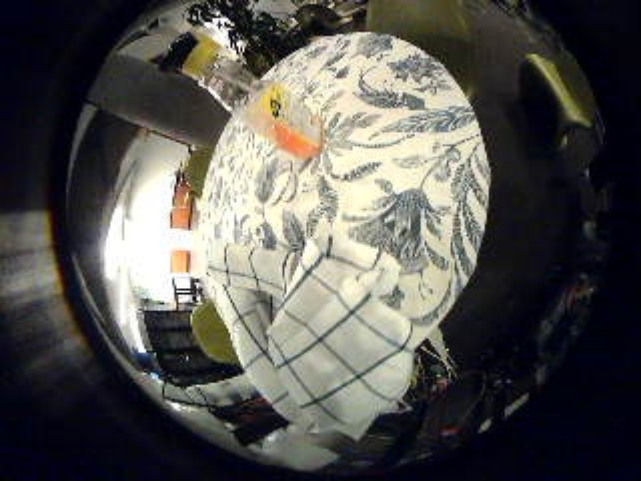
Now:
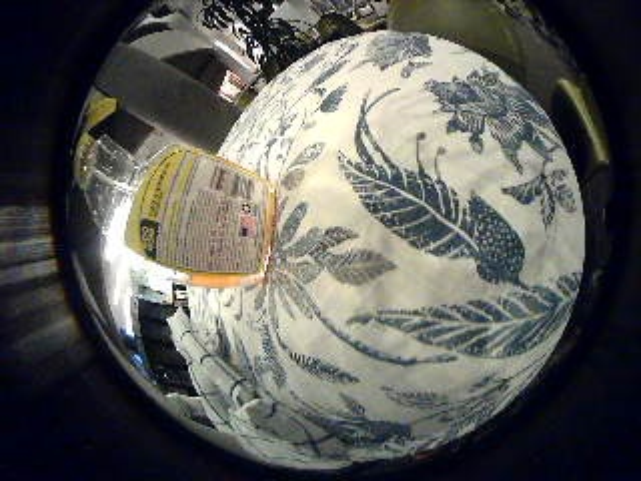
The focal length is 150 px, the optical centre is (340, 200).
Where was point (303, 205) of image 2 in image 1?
[338, 113]
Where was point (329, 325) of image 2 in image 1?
[362, 145]
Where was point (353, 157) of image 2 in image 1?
[359, 92]
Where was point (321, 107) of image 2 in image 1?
[336, 76]
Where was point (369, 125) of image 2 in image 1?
[364, 80]
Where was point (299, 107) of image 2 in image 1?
[319, 78]
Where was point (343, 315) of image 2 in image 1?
[366, 137]
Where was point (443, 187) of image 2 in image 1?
[393, 92]
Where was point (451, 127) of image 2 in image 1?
[396, 76]
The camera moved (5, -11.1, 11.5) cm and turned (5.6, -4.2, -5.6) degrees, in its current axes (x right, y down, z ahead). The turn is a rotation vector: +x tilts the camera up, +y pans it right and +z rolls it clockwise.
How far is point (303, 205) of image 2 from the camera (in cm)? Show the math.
In image 1: (338, 113)
Lens distortion: too large to triangulate
Estimated depth: about 10.1 cm
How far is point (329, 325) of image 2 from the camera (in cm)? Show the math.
In image 1: (362, 145)
Lens distortion: too large to triangulate
Estimated depth: about 6.4 cm
